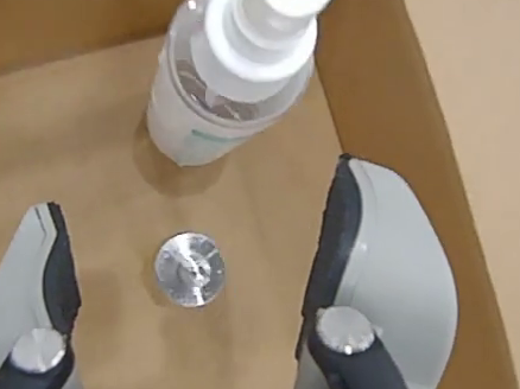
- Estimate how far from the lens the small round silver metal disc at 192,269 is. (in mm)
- It's 225 mm away.
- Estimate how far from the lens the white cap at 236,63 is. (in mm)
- It's 127 mm away.
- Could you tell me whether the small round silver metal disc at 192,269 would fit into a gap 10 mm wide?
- no
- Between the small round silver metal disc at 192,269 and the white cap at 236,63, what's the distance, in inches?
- About 4.5 in apart.
